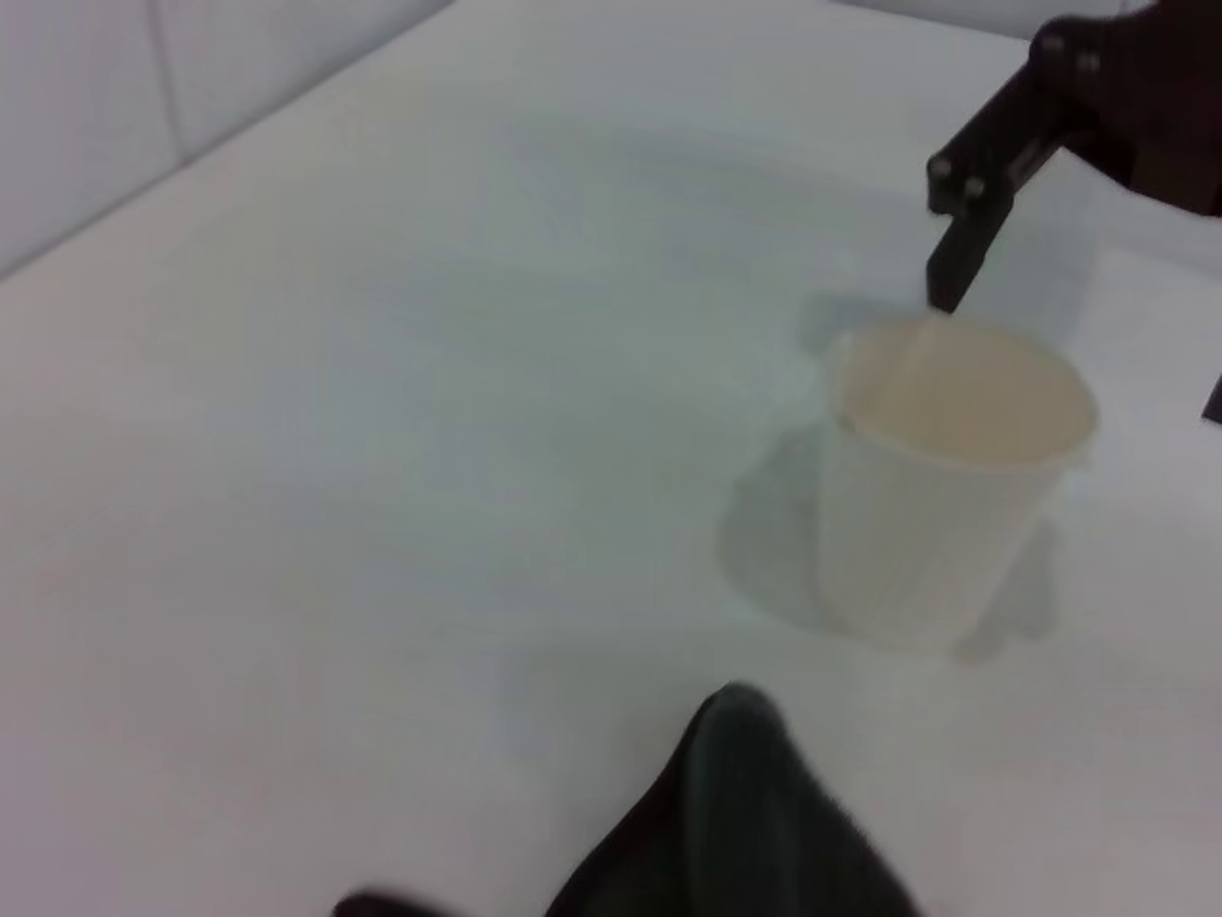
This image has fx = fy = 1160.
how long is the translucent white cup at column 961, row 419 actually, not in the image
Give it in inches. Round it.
Around 4 inches, longest side.
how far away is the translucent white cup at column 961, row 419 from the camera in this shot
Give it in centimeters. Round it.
About 34 centimeters from the camera.
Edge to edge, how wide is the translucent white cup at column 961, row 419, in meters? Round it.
About 0.06 meters.
